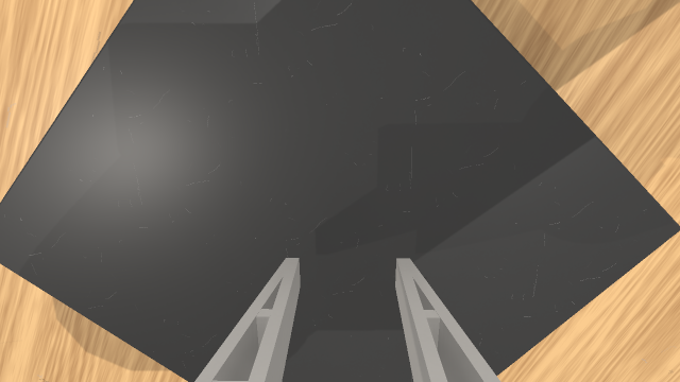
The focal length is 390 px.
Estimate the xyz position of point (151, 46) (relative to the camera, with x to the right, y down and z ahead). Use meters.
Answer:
(-0.054, -0.042, 0.114)

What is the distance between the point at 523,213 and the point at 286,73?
89 mm

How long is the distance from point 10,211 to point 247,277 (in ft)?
0.262

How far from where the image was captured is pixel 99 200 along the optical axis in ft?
0.423

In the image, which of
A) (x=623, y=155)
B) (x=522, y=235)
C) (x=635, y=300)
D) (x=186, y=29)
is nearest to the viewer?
(x=186, y=29)

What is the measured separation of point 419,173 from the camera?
4.99 inches

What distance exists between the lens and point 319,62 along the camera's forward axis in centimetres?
11.6

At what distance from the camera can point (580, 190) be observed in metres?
0.129

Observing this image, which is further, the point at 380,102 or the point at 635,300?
the point at 635,300

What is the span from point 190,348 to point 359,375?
65mm

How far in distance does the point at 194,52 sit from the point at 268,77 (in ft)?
0.072

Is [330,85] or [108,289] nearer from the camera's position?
[330,85]

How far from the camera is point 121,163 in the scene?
0.125 meters

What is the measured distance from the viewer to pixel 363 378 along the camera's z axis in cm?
15.3

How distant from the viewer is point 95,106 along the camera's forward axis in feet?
0.391

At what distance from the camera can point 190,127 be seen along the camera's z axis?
12.2 centimetres

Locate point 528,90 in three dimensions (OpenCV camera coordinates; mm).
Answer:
(57, -30, 119)
